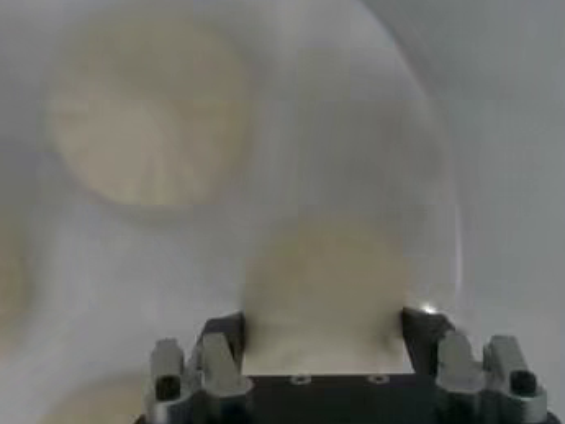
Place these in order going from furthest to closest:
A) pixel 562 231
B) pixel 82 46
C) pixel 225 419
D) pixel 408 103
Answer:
pixel 562 231 → pixel 408 103 → pixel 82 46 → pixel 225 419

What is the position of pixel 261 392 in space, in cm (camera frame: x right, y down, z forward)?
(-0.6, 5.2, 15.8)

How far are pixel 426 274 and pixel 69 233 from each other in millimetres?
168

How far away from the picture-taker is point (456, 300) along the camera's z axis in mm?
276

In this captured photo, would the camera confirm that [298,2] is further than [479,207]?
No

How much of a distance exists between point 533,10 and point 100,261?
0.25 metres

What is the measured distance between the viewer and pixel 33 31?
214 millimetres

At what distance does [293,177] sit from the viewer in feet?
0.81

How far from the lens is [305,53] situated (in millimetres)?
240

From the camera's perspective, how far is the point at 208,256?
0.799 feet

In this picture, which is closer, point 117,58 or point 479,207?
point 117,58

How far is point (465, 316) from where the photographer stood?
11.09 inches

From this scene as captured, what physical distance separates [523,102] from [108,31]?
20.6cm

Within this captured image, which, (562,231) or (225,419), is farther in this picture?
(562,231)

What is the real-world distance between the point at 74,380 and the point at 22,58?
135 mm

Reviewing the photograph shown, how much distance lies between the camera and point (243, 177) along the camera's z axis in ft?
0.80

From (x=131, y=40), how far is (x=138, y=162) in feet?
0.17

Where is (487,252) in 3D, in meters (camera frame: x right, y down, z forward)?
(0.108, 0.021, 0.281)

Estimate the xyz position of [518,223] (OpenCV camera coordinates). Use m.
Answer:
(0.126, 0.006, 0.284)

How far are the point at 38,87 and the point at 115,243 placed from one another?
0.07m

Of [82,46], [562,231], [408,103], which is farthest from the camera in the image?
[562,231]

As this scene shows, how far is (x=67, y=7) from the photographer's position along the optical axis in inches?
8.47

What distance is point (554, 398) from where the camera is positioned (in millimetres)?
302
